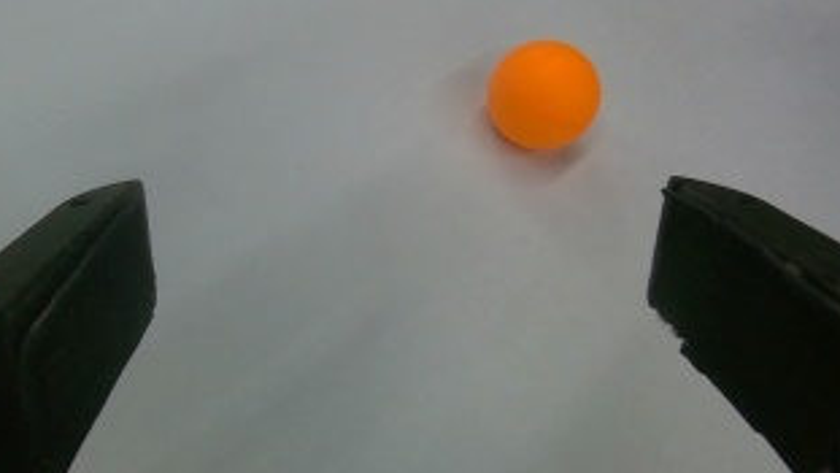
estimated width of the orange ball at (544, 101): 1.5in
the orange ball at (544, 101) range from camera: 7.9in
